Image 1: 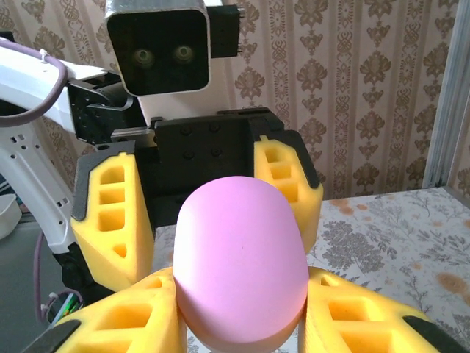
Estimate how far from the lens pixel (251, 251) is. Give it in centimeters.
8.2
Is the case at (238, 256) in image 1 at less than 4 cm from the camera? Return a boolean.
false
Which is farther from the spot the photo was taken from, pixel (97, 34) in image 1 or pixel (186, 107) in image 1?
pixel (97, 34) in image 1
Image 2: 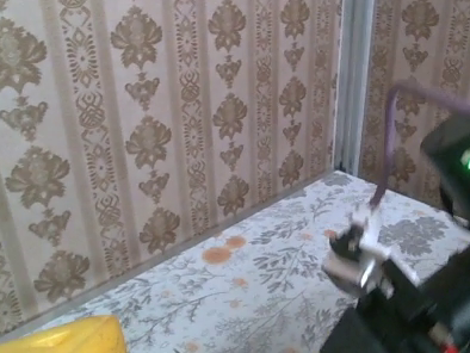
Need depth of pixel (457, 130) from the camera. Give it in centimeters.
26.1
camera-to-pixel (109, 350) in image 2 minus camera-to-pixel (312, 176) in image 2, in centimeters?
-82.4
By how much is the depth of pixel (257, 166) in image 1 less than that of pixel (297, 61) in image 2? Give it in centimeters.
63.5
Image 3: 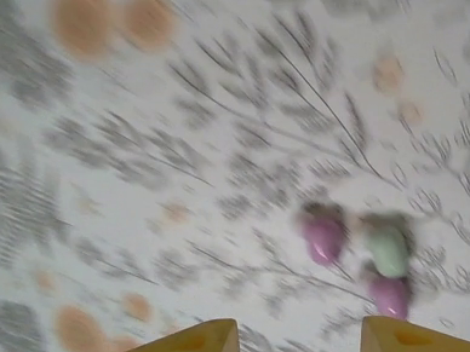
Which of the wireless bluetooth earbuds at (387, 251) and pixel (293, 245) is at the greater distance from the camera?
pixel (293, 245)
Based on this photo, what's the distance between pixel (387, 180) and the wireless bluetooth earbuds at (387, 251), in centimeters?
3.0
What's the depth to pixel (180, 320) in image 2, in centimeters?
55.7
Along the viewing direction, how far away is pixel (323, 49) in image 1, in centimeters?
62.5
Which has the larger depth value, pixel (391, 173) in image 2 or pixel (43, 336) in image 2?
pixel (391, 173) in image 2
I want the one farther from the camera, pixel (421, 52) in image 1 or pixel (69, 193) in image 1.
pixel (421, 52) in image 1
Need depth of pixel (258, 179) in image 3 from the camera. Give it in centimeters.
22.6
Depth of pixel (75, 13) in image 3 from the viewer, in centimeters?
25.3
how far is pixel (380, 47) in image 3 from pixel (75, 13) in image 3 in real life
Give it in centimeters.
16.0
